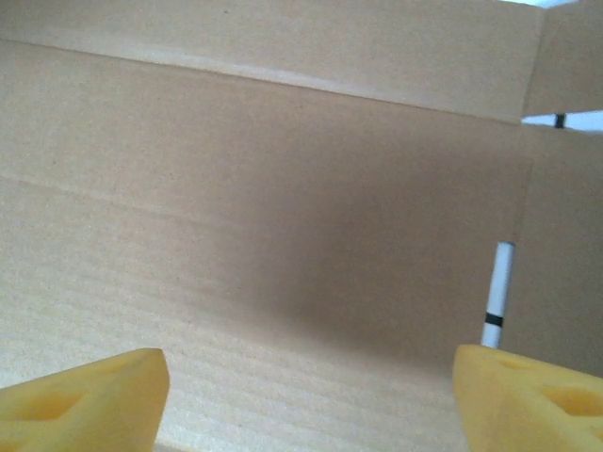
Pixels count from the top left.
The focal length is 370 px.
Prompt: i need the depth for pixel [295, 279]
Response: 15.2 cm

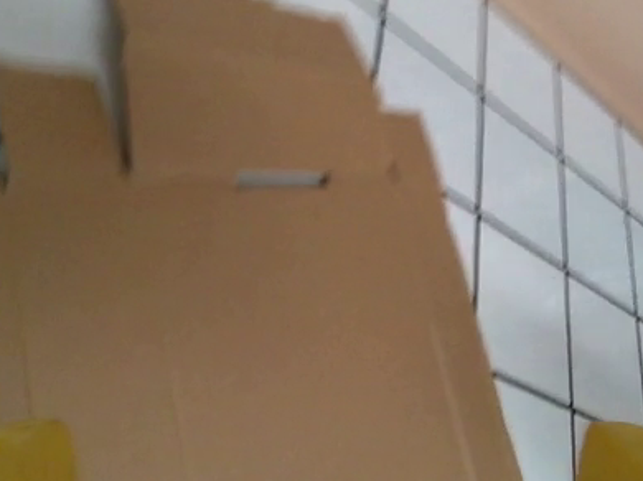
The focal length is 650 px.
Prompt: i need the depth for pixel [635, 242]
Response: 56.3 cm

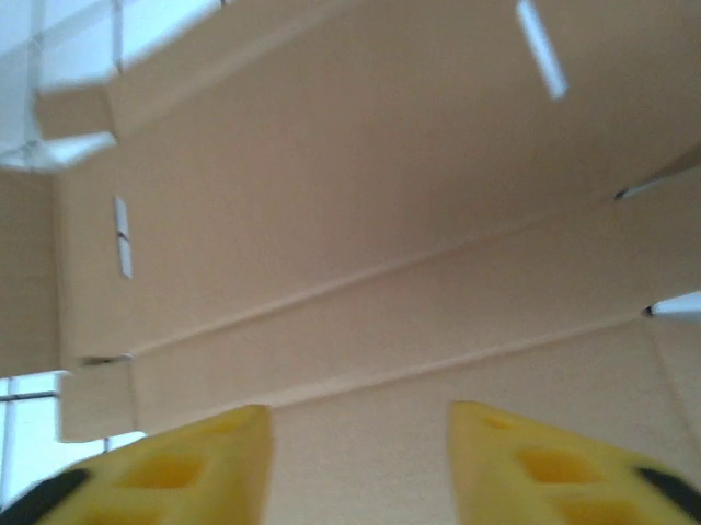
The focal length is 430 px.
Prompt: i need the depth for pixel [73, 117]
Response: 33.9 cm

